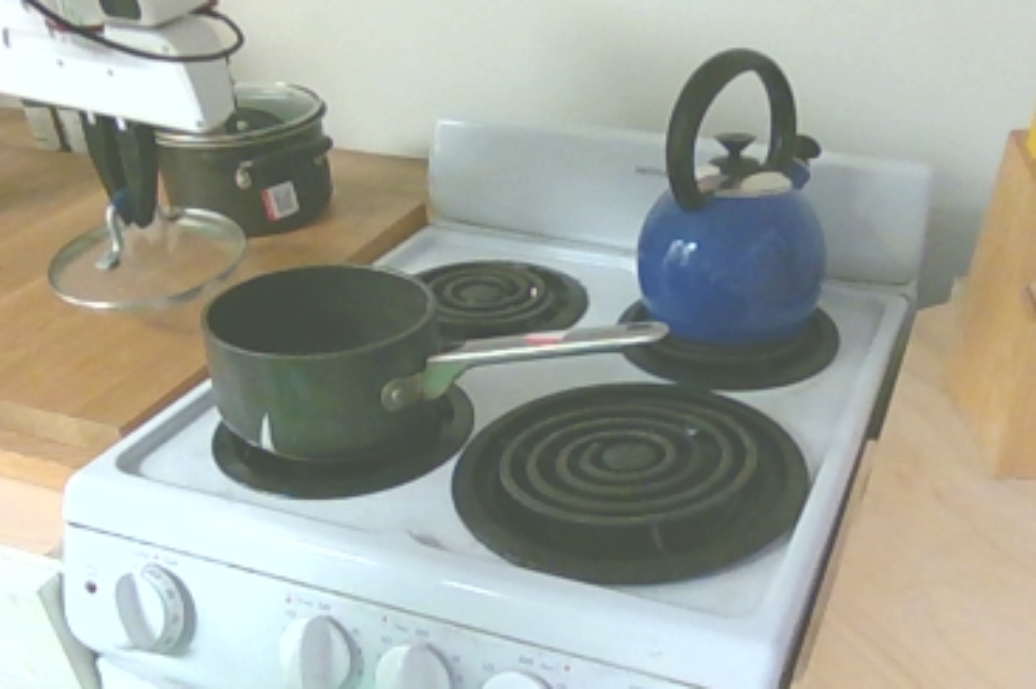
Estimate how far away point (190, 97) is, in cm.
77.9
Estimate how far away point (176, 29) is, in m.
0.763
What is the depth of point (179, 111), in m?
0.793
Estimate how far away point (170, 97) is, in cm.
78.9
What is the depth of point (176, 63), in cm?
76.3
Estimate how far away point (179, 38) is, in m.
0.761
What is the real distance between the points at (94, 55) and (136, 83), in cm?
3.8
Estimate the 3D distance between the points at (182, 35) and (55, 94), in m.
0.136
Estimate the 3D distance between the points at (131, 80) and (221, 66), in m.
0.065
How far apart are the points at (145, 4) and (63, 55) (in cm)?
11.3
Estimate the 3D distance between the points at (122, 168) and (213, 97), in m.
0.116
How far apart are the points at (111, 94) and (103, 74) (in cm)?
1.4
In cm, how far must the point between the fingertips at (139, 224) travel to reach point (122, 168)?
5.5
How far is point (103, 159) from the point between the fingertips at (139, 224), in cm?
5.9
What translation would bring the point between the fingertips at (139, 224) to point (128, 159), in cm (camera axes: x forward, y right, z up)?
-4.9, 1.3, 4.0
